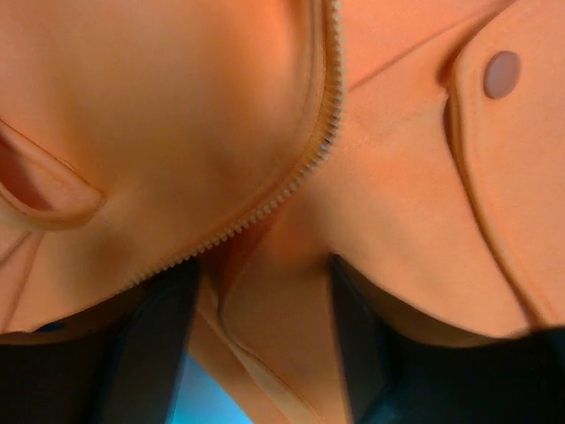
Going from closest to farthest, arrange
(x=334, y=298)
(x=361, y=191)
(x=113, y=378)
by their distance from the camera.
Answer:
(x=113, y=378)
(x=334, y=298)
(x=361, y=191)

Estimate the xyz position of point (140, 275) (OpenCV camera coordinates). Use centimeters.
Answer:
(-5.7, 2.5, 14.4)

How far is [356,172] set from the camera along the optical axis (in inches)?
5.75

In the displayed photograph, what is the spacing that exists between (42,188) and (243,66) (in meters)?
0.085

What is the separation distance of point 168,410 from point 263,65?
0.117 meters

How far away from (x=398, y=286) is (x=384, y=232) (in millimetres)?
28

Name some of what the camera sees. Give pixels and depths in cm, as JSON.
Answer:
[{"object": "pale zipper", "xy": [330, 93], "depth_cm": 13.2}]

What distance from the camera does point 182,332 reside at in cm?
12.0

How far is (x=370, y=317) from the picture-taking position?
83 mm

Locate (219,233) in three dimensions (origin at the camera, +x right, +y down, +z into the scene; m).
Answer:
(-0.024, 0.008, 0.141)

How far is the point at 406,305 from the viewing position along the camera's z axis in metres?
0.091

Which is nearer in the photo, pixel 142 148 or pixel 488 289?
pixel 142 148

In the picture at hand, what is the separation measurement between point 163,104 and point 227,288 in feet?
0.247

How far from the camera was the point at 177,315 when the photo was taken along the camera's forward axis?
0.374ft

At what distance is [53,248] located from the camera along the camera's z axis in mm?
136

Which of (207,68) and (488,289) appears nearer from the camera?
(207,68)

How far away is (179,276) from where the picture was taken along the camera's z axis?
0.117m

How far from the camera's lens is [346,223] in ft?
0.482
